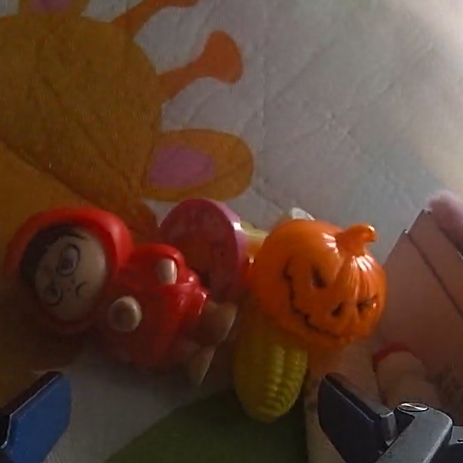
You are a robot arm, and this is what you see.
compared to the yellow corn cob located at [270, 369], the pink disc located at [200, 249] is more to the left in this shot.
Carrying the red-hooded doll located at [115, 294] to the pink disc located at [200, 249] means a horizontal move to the right in the frame.
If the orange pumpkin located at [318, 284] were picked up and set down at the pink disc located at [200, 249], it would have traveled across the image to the left.
